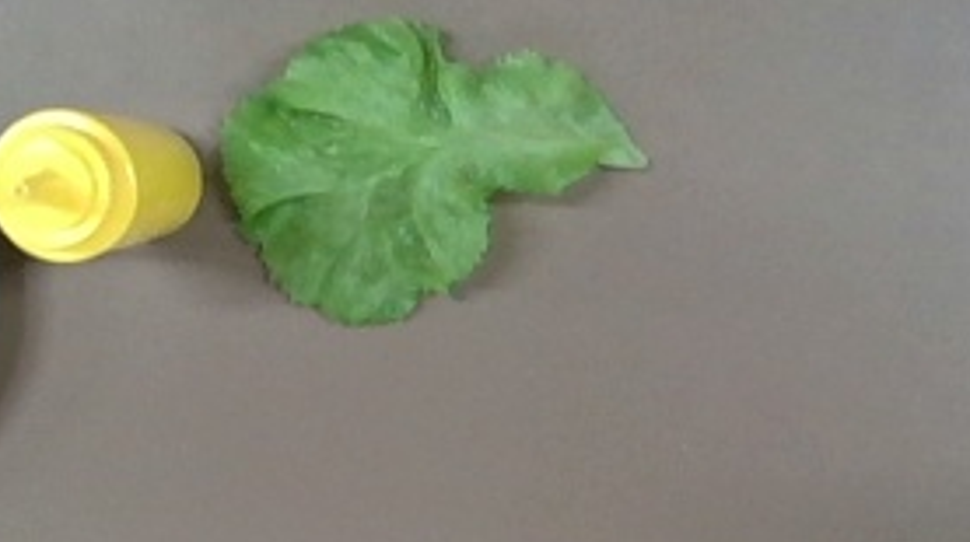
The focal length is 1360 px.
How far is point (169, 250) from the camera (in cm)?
57.0
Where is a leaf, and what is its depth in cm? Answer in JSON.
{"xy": [369, 162], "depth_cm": 55.2}
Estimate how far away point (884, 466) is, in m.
0.593
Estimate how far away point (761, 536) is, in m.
0.597
